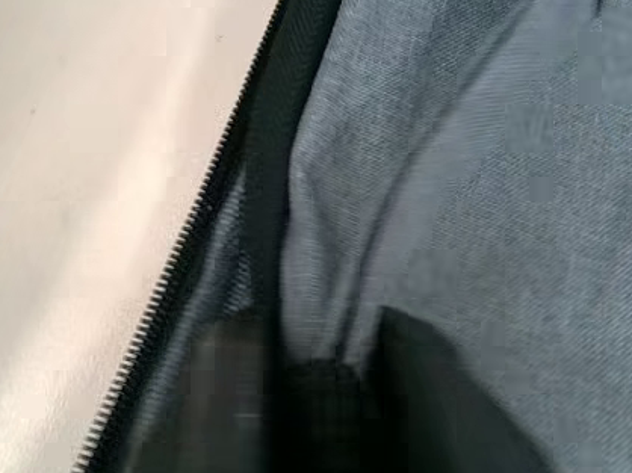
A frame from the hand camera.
[request] Distance from camera to the point at (235,192): does it exceed 2.5 in?
[reply] yep
[request] How far off is the point at (451,275) from whoever took this picture? Tell me briefly.
[reply] About 4.2 in from the camera.
[request] How much distance separates the camera from the point at (312,151)? Answer in a sentence.
[reply] It's about 4.0 in away.
[request] Which one's further back, the point at (229,377) or the point at (18,35)? Answer in a sentence.
[reply] The point at (18,35) lies farther out.
[request] Estimate how far from the lens the point at (333,265) is. Tell me briefly.
[reply] Roughly 3.8 in.
[request] Checking: how far is the point at (6,343) from my camera right now? Tell me briefly.
[reply] Depth: 3.9 in.
[request] Between the point at (6,343) and the point at (18,35), how far is it? Answer in a sentence.
[reply] I get 2.4 in.
